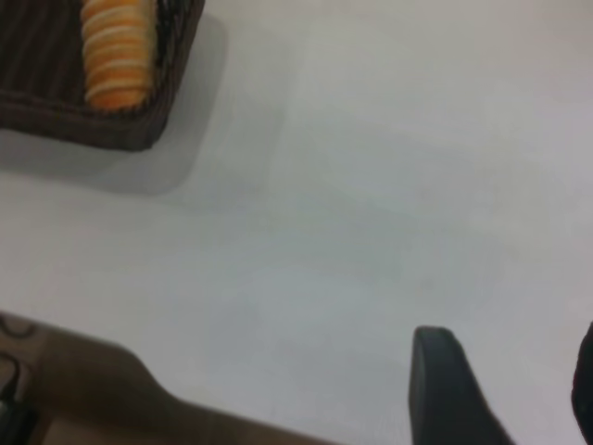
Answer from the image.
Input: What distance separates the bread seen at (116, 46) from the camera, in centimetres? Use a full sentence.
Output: The z-distance from the camera to the bread seen at (116, 46) is 44 centimetres.
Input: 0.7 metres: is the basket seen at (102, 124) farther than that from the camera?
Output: nope
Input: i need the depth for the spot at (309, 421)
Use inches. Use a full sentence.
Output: The camera is separated from the spot at (309, 421) by 16 inches.
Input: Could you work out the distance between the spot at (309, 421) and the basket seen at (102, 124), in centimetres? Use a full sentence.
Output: Measured point to point, the spot at (309, 421) and the basket seen at (102, 124) are 25 centimetres apart.
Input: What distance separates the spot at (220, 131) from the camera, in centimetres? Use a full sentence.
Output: Looking through the camera, the spot at (220, 131) is about 49 centimetres away.
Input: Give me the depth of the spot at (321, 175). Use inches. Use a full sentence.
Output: The distance between the lens and the spot at (321, 175) is 19 inches.
